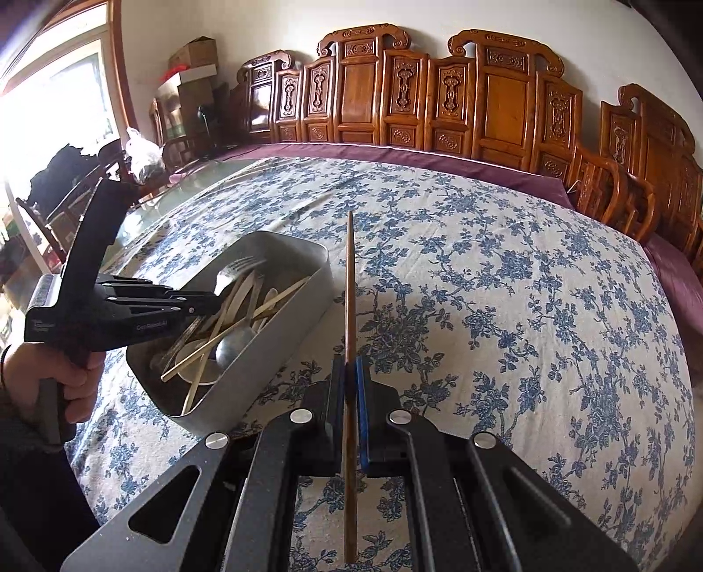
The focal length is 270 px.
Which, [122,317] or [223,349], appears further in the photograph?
[223,349]

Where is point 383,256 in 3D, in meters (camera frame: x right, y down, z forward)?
(0.042, -0.050, 0.331)

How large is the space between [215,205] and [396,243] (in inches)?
16.25

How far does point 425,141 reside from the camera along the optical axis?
1.042m

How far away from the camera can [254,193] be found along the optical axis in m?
0.529

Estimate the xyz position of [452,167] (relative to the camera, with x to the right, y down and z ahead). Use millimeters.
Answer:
(369, -465, 848)

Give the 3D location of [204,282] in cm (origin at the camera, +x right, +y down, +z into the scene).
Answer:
(-15.6, -1.5, 26.1)

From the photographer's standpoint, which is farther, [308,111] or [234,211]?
[308,111]

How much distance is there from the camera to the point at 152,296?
0.198 metres

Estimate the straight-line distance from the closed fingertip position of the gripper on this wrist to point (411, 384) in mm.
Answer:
101

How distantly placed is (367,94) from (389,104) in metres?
0.127

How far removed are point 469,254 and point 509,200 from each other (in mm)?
232

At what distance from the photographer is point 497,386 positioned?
19.6cm

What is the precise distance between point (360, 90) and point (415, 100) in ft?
0.964

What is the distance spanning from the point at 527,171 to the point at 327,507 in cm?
124.5

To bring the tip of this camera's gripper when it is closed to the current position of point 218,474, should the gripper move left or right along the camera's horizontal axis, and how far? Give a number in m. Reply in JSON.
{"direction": "left", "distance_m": 0.035}

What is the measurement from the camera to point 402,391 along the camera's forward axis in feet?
0.675

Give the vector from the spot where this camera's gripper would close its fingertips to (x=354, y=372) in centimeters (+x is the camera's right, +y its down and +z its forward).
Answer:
(0.1, -0.4, -1.3)

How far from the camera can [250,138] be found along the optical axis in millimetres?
1511

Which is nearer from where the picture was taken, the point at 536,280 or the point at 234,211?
the point at 536,280

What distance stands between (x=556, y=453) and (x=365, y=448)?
19.4 centimetres

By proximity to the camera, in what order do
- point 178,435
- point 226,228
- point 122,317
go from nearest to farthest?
1. point 122,317
2. point 178,435
3. point 226,228

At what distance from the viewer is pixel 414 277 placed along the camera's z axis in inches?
11.78

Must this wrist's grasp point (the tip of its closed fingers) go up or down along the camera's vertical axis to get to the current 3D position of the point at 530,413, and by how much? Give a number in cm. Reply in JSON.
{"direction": "down", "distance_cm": 6.0}

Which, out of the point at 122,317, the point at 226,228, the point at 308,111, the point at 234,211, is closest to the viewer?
the point at 122,317

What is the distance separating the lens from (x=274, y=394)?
211mm

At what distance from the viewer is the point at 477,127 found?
0.890 meters
